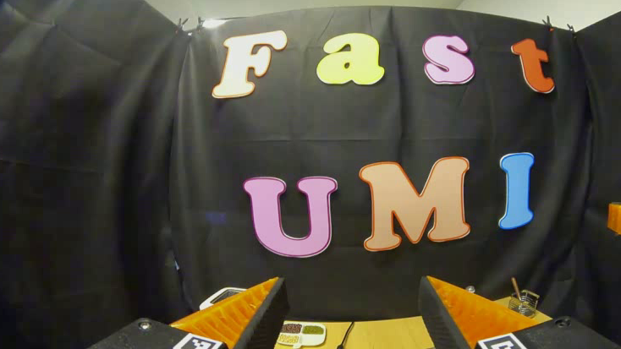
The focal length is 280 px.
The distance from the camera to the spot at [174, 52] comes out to 36.5 inches.
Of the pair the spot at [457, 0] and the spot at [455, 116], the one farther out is the spot at [457, 0].
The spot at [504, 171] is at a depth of 27.7 inches.
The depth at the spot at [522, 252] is 27.2 inches.
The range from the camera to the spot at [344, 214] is 31.3 inches.
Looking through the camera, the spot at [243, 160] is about 34.0 inches away.
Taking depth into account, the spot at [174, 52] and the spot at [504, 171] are 53.3 inches apart.
